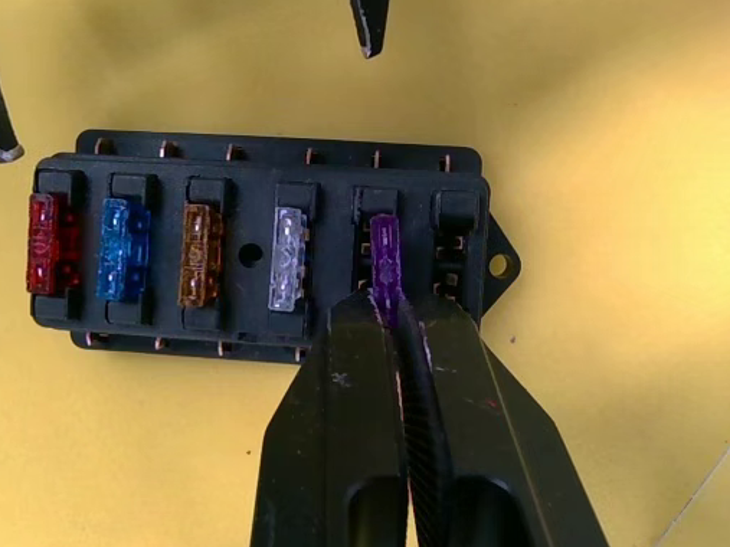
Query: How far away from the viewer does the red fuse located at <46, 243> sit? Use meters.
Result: About 0.111 meters.
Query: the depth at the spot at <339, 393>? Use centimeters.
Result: About 6.7 centimeters.
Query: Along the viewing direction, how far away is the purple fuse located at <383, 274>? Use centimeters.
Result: About 10.6 centimeters.
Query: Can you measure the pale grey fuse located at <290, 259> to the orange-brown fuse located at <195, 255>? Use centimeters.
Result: About 1.9 centimeters.
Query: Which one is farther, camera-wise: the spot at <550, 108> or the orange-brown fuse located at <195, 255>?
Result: The spot at <550, 108>.
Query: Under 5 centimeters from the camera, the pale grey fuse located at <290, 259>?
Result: No.
